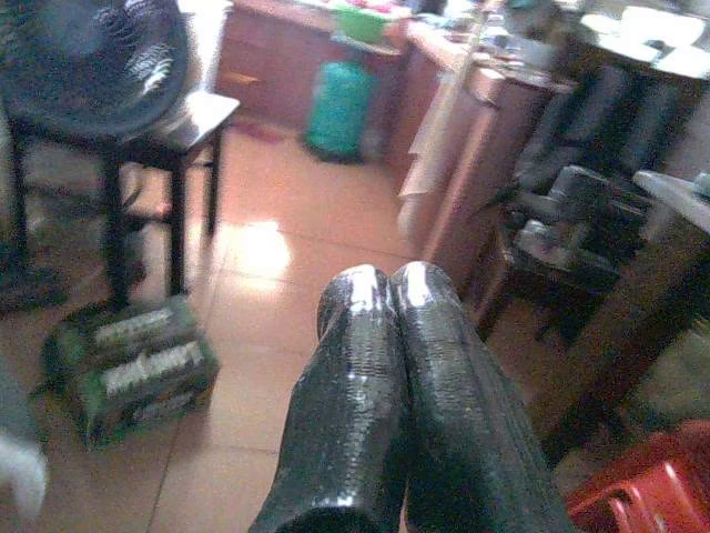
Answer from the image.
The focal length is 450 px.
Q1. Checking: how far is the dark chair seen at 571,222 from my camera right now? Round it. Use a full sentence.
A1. The z-distance from the camera to the dark chair seen at 571,222 is 0.89 m.

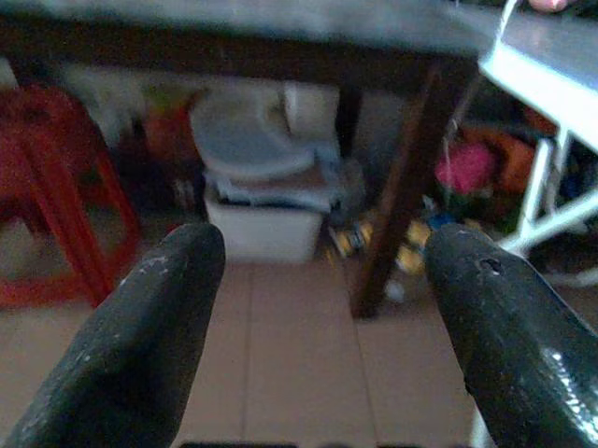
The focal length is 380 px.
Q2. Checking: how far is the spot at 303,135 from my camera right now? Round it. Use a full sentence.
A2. The z-distance from the camera to the spot at 303,135 is 1.10 m.

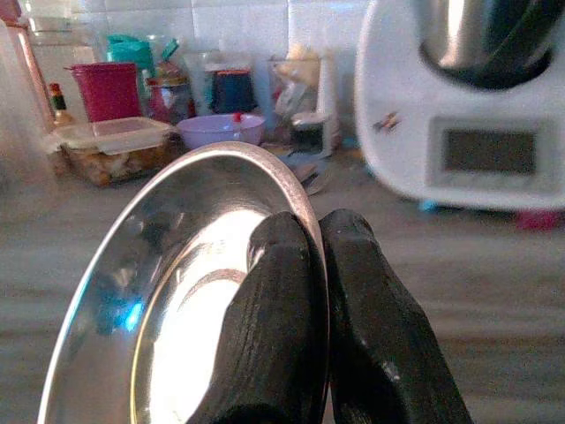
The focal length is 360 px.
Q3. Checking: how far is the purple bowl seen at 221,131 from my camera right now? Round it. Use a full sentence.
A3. The z-distance from the camera to the purple bowl seen at 221,131 is 0.53 m.

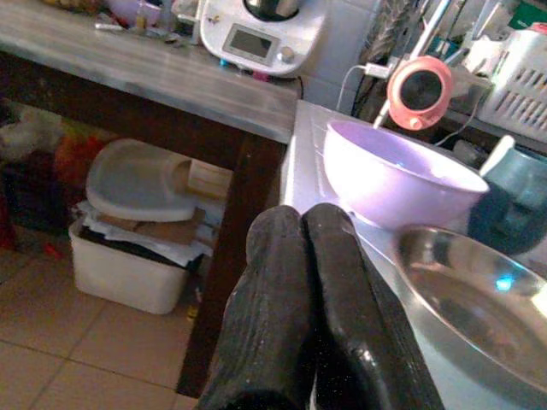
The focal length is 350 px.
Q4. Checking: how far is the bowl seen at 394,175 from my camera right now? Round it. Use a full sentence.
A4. The z-distance from the camera to the bowl seen at 394,175 is 0.25 m.

